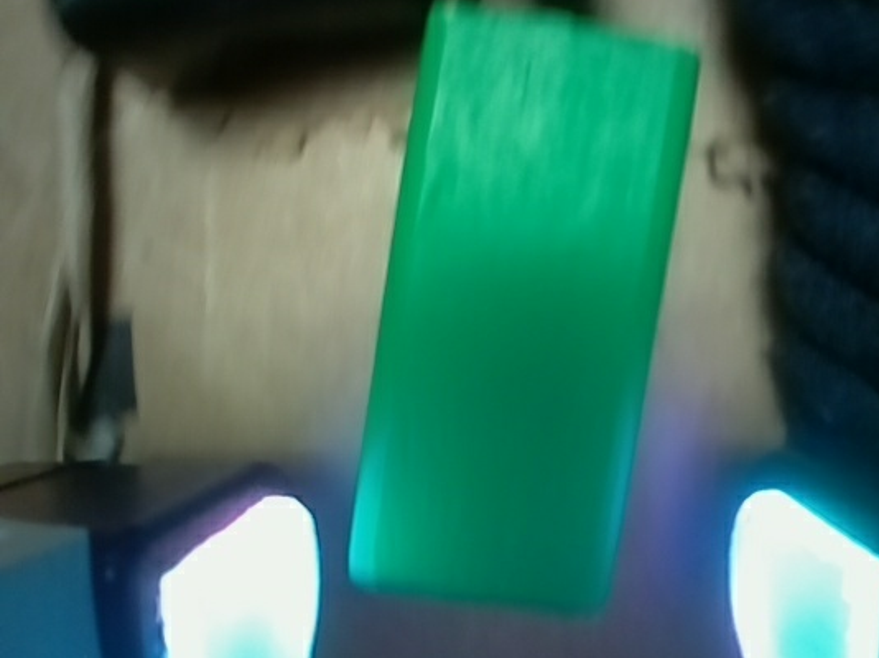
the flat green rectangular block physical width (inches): 1
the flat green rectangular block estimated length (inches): 2
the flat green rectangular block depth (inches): 2
